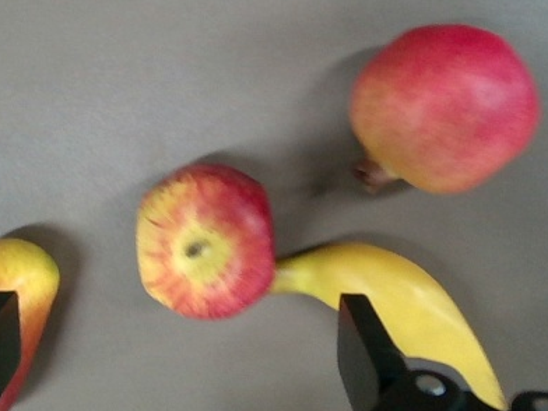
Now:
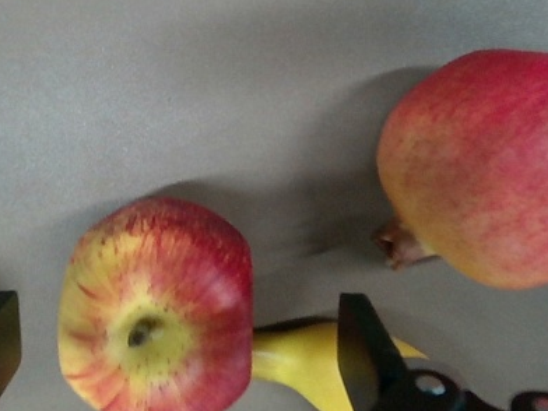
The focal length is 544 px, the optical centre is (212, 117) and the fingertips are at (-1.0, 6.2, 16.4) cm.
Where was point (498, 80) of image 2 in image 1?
[418, 47]
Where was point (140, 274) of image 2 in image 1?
[190, 207]
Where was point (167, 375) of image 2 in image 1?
[216, 276]
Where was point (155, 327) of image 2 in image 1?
[204, 246]
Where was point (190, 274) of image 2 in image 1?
[224, 204]
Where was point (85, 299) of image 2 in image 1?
[155, 228]
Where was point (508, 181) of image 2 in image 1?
[430, 113]
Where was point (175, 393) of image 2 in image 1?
[223, 288]
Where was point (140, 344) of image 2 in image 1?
[195, 256]
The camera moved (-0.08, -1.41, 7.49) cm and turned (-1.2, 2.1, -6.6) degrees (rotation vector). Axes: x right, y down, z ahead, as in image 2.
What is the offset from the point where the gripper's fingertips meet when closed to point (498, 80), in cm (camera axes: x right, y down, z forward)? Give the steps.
Same point in image 1: (418, 47)
Lens distortion: small
Corrected for the turn = (418, 47) rotated by (1.2, -2.1, 6.6) degrees = (403, 59)
Shift in x = 403 − 498 = -95 px
Pixels from centre = 403 − 212 = 191 px
Depth = (focal length × move right − pixels from centre × move ahead) / shift = (544 × (-0.08) − 191 × 7.49) / (-95) = (-43.52 − 1430.59) / (-95) = -1474.11 / (-95) = 15.5 cm
Right of the camera = (x − centre x) × depth / focal length = (498 − 212) × 15.5 / 544 = 8.1 cm
Down from the camera = (y − centre y) × depth / focal length = (80 − 117) × 15.5 / 544 = -1.1 cm
Offset = (right, down, depth) − fingertips = (8.1, -1.1, 15.5) − (-1.0, 6.2, 16.4) = (9.1, -7.3, -0.9) cm
If I closed now, would that point be between the fingertips? no
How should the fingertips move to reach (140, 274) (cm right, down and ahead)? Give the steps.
Same point in image 1: (190, 207)
Lens distortion: small
Corrected for the turn = (190, 207) rotated by (1.2, -2.1, 6.6) degrees = (161, 191)
Shift in y = 191 − 274 = -83 px
Pixels from centre = 191 − 117 = 74 px
Depth = (focal length × move down − pixels from centre × move ahead) / shift = (544 × (-1.41) − 74 × 7.49) / (-83) = (-767.04 − 554.26) / (-83) = -1321.3 / (-83) = 15.9 cm
Right of the camera = (x − centre x) × depth / focal length = (140 − 212) × 15.9 / 544 = -2.1 cm
Down from the camera = (y − centre y) × depth / focal length = (274 − 117) × 15.9 / 544 = 4.6 cm
Offset = (right, down, depth) − fingertips = (-2.1, 4.6, 15.9) − (-1.0, 6.2, 16.4) = (-1.1, -1.6, -0.5) cm
If I closed now, would that point be between the fingertips? maybe
